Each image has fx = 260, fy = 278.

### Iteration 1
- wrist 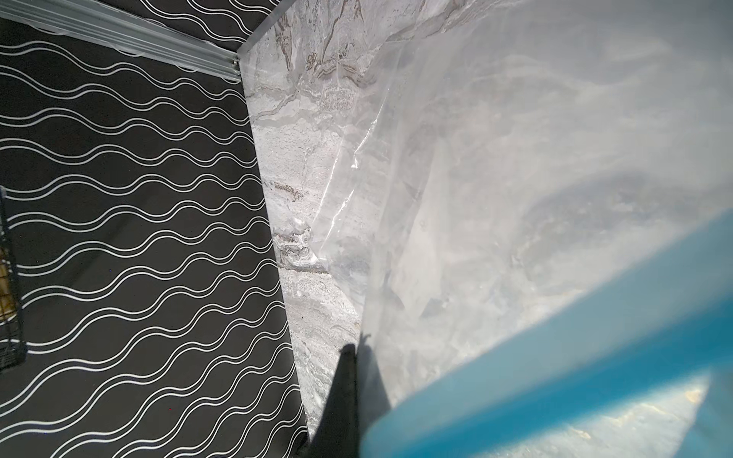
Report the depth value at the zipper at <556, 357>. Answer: 23 cm
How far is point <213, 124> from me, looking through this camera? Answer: 48 cm
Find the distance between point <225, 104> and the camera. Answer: 50 cm

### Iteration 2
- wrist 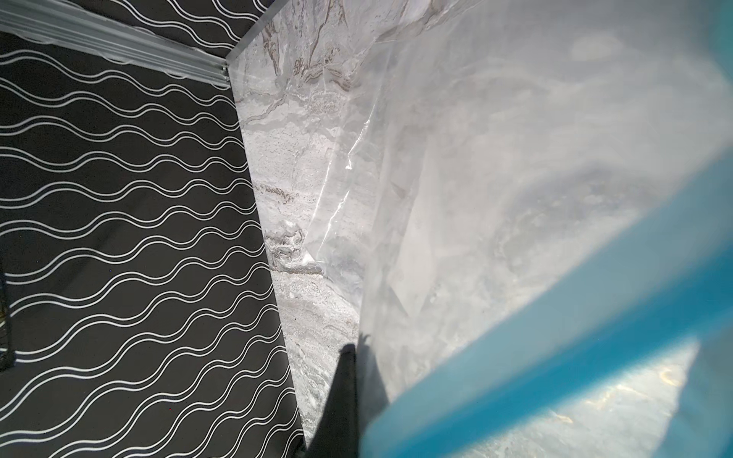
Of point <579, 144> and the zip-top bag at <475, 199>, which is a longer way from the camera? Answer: the zip-top bag at <475, 199>
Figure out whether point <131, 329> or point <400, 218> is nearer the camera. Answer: point <400, 218>

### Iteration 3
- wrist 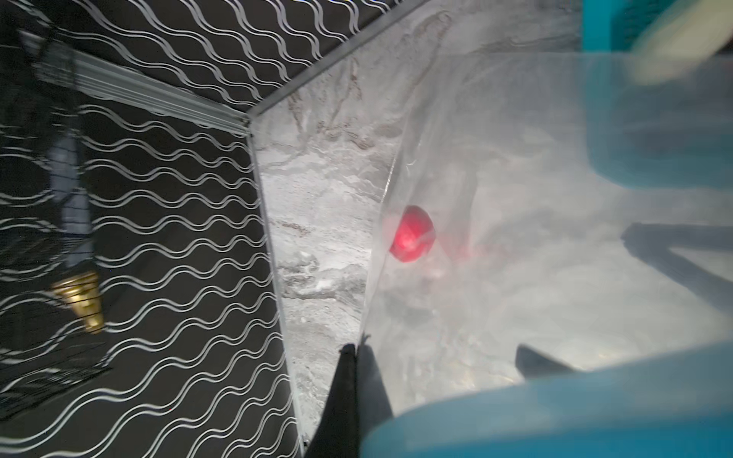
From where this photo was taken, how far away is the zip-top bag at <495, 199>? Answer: 33 cm
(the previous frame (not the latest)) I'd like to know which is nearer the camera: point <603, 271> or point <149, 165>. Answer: point <603, 271>
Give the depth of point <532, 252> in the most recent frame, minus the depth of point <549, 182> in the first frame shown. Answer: 9 cm
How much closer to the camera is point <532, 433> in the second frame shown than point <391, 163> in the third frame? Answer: 15 cm
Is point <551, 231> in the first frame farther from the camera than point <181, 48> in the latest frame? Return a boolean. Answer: false
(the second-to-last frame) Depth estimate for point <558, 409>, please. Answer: 23 cm
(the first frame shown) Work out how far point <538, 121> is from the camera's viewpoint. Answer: 21 cm
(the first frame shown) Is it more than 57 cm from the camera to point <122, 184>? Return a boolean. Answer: false
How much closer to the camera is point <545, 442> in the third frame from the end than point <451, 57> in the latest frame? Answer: 11 cm
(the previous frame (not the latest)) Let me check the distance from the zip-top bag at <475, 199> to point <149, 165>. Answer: 48 cm
